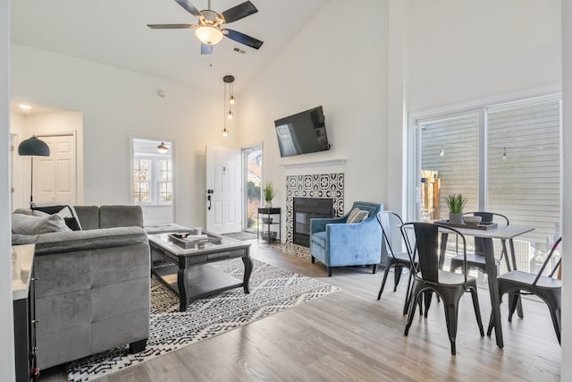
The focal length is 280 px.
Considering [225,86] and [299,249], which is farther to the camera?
[225,86]

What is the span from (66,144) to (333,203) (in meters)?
5.00

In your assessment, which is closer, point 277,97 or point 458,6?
point 458,6

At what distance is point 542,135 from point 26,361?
4156mm

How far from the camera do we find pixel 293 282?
3.36m

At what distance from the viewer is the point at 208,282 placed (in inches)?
120

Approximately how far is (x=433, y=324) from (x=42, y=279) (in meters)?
2.79

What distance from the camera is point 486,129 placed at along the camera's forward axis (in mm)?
3236

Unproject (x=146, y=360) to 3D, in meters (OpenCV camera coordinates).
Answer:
(-0.92, 1.12, 1.86)

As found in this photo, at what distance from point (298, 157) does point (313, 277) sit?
2.60 meters

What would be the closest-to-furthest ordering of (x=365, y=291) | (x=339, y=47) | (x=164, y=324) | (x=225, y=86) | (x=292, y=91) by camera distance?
(x=164, y=324), (x=365, y=291), (x=339, y=47), (x=292, y=91), (x=225, y=86)

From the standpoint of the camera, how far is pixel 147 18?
437cm

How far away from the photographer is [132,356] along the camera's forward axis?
6.23 ft

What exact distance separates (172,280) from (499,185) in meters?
3.79

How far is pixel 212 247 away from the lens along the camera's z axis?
9.09 ft

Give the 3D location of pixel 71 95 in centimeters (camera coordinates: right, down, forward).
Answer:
(-377, -169, 497)

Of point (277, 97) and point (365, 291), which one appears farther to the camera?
point (277, 97)

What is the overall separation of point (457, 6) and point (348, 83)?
5.36ft

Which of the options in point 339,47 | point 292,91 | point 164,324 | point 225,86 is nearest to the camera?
point 164,324

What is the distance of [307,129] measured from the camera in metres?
5.04

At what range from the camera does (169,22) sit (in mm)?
4469

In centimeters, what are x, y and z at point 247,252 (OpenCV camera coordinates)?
(-40, 64, 291)

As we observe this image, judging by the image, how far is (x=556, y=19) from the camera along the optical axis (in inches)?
104
